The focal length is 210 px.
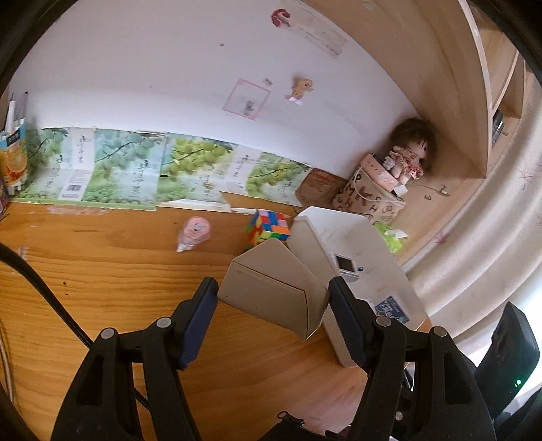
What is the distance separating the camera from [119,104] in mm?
248

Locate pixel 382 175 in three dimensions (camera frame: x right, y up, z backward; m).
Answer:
(0.311, 0.143, -0.514)

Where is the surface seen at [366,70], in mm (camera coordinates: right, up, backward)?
(224, 368, -349)

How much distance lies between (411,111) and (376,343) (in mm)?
718

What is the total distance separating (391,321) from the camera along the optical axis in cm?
7.2

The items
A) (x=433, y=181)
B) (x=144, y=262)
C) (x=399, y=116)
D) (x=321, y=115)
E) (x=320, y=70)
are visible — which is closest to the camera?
(x=144, y=262)

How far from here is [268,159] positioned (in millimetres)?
475

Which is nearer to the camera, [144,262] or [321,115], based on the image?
[144,262]

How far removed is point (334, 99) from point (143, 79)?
400mm

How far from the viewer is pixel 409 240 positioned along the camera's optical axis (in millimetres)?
609

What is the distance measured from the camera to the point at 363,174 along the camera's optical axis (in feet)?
1.87

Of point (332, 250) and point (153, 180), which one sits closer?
point (153, 180)

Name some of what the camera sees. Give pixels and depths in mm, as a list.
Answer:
- beige box (271, 288): 107 mm
- white bin (342, 237): 555 mm

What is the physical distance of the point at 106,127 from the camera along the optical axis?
26.3cm

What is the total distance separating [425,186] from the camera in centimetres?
55.5

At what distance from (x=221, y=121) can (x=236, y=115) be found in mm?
33

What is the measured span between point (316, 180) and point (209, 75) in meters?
0.41

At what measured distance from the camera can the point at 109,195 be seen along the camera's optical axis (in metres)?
0.30
